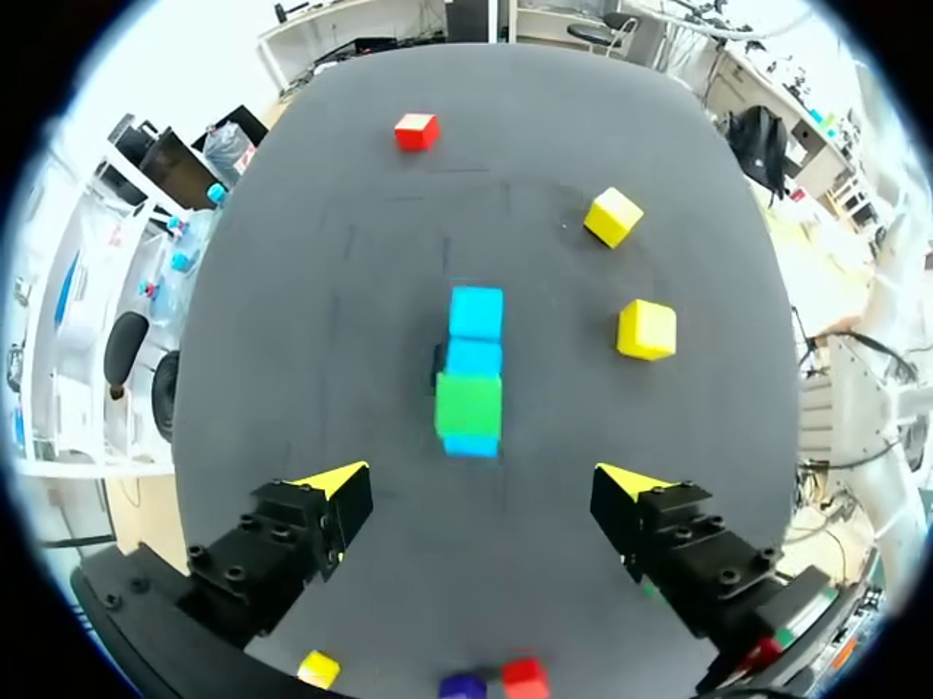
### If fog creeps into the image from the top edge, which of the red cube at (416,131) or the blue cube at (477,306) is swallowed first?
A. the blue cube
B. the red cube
B

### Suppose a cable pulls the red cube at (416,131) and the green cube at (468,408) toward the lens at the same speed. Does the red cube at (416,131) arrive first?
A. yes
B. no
B

